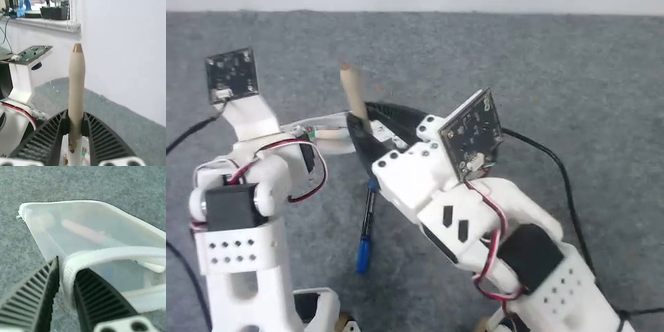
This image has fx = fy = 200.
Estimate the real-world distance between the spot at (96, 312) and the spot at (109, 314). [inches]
About 0.2 in
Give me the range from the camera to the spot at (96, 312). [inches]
About 3.5 in
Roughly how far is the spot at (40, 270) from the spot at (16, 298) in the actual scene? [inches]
About 1.1 in
